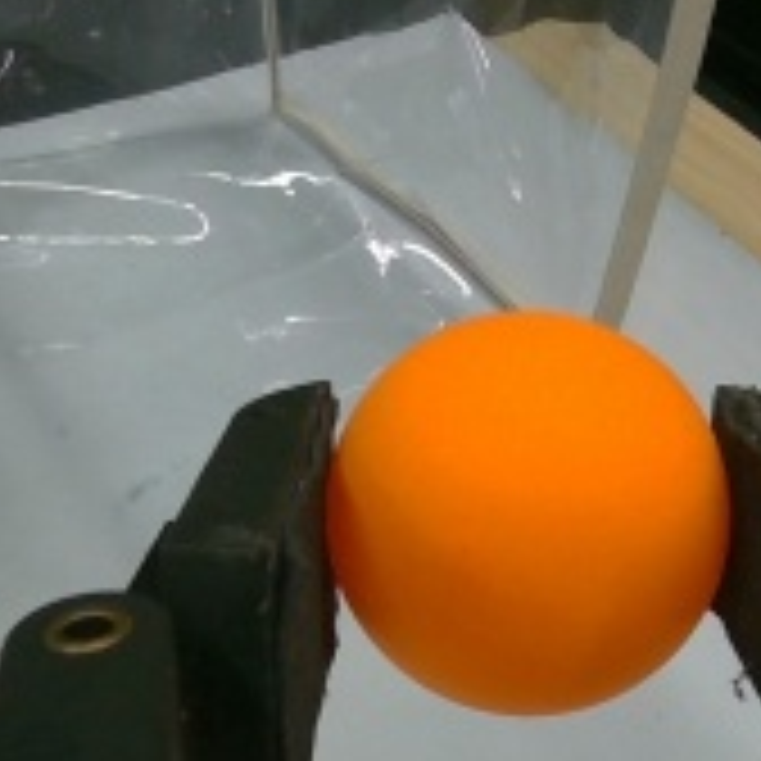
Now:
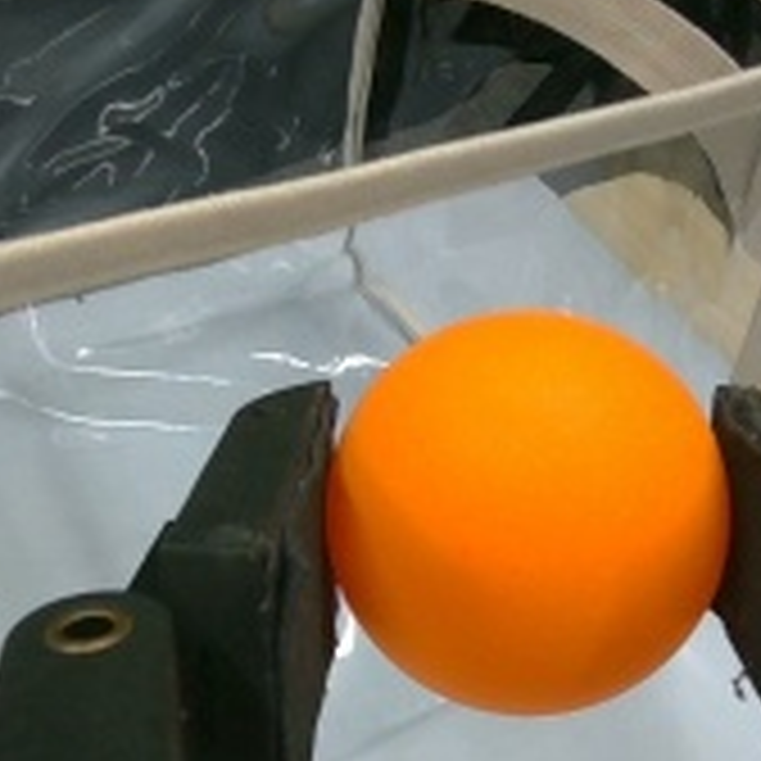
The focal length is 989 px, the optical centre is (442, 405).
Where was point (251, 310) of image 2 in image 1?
[169, 136]
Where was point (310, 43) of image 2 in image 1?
out of view
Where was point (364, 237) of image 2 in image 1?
[284, 66]
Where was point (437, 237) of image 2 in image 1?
[359, 65]
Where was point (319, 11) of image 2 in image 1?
out of view
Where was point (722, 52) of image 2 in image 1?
out of view
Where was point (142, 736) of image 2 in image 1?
on the gripper
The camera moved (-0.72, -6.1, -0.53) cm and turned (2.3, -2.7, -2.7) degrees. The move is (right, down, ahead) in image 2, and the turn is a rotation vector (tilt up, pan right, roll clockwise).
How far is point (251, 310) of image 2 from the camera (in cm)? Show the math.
Match in image 1: (169, 136)
Lens distortion: small
Without the rotation = (169, 136) rotated by (-2.3, 2.7, 2.7) degrees = (233, 170)
Shift in y = 170 - 310 = -140 px
Pixels from centre = 170 - 405 = -235 px
Depth = (focal length · move down - pixels from centre · move ahead) / shift = (989 · (-6.1) - (-235) · (-0.53)) / (-140) = (-6032.9 - 124.55) / (-140) = -6157.45 / (-140) = 44.0 cm
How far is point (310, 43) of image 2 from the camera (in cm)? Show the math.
Match in image 1: out of view, so can't triangulate
Estimated depth ≈ 33.8 cm
